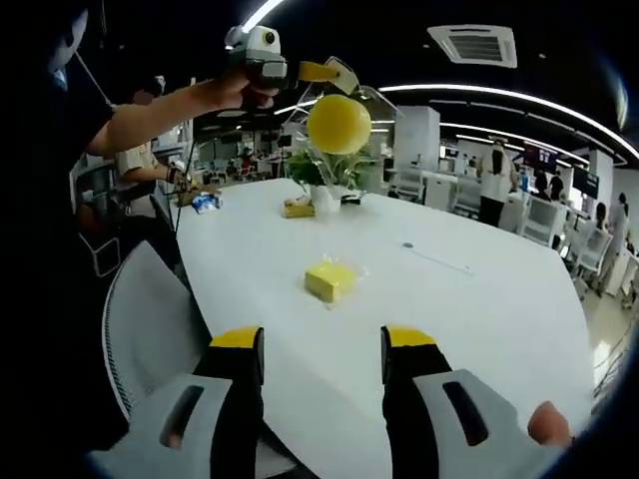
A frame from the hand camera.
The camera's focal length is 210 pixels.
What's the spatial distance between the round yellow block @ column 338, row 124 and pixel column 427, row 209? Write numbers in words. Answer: One hundred four centimetres
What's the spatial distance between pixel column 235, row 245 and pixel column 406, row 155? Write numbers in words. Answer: Five hundred forty-eight centimetres
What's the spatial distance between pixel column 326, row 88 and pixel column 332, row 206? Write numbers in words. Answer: Seventy-three centimetres
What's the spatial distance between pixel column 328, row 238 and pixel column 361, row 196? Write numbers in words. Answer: Sixty centimetres
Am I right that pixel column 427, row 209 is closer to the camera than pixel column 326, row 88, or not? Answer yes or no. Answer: No
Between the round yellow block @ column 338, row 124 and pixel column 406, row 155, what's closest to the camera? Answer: The round yellow block @ column 338, row 124
